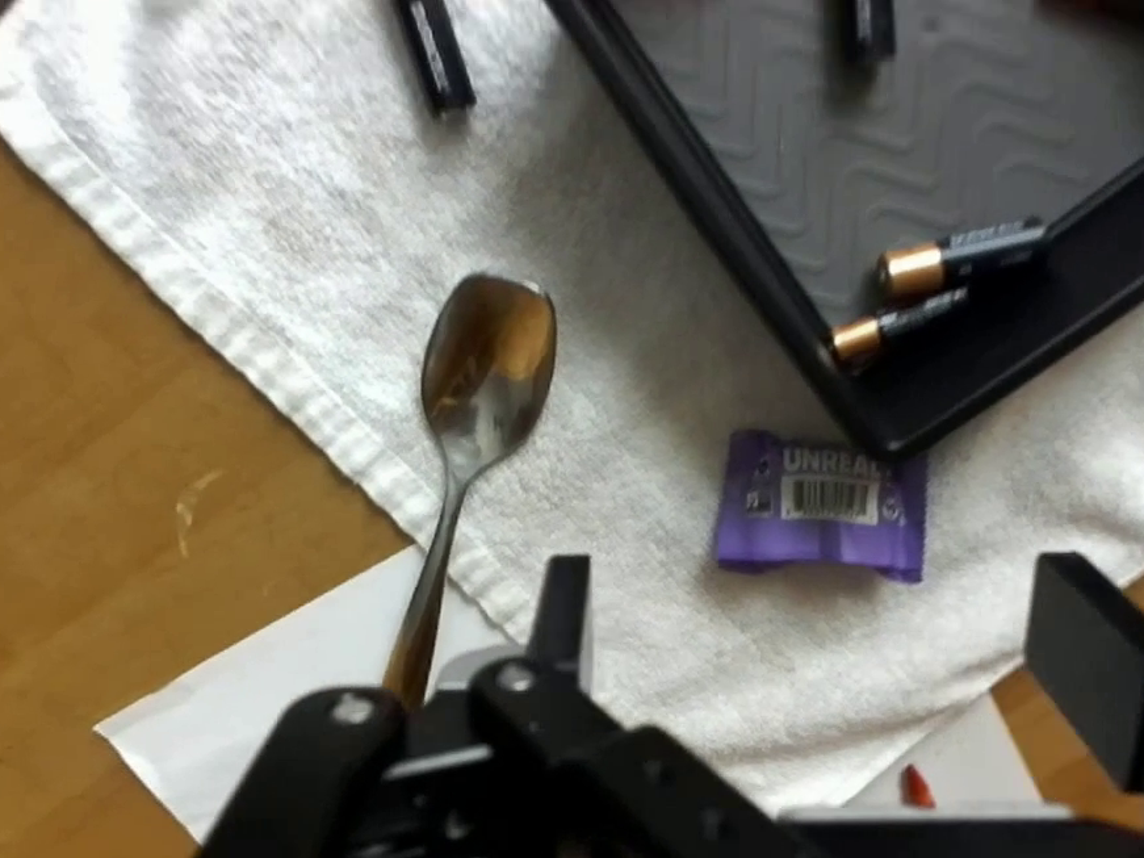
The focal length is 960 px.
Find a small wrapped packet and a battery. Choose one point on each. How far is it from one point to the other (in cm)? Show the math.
Small wrapped packet: at (822, 530), depth ≈ 31.7 cm
Battery: at (436, 50), depth ≈ 26.3 cm
Offset across the image ≈ 17.7 cm
Depth offset = 31.7 − 26.3 = 5.4 cm
Distance = √(offset across the image² + depth offset²) = √(17.7² + 5.4²) = 18.5 cm
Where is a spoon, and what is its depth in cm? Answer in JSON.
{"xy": [489, 380], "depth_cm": 29.0}
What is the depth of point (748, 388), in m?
0.309
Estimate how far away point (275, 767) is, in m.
0.101
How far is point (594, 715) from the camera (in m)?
0.110
